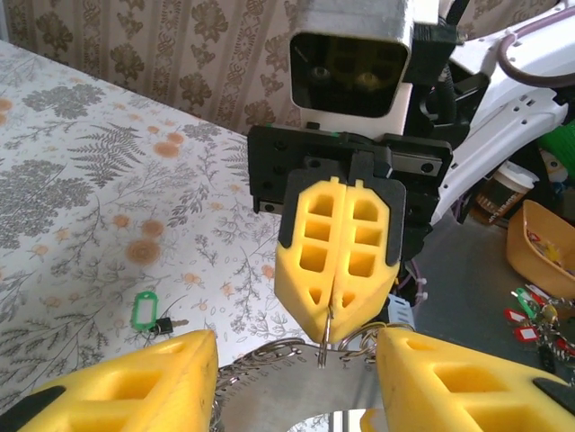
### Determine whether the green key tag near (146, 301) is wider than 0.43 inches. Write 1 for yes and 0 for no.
1

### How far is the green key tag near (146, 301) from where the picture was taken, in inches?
Around 15.2 inches.

